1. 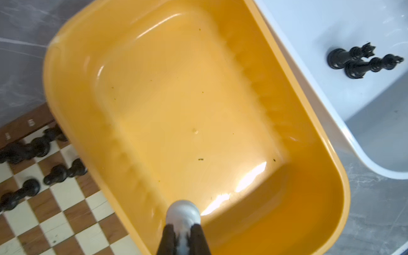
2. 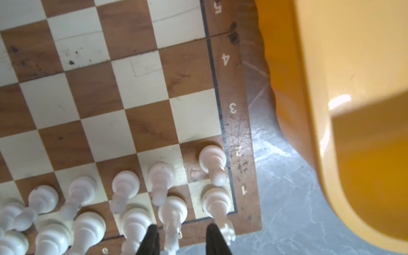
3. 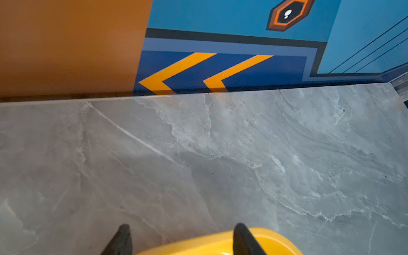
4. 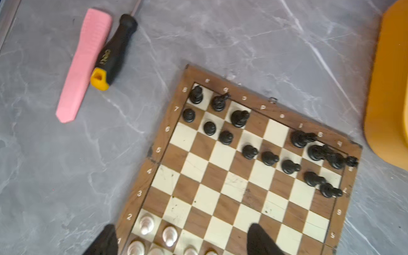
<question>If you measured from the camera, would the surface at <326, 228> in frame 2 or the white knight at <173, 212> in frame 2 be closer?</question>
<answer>the white knight at <173, 212> in frame 2</answer>
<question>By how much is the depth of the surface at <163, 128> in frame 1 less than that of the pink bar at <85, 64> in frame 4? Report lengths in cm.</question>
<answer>3.4 cm</answer>
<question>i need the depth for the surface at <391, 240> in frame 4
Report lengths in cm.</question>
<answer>29.1 cm</answer>
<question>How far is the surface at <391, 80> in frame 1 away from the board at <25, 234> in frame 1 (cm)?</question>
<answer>40.5 cm</answer>
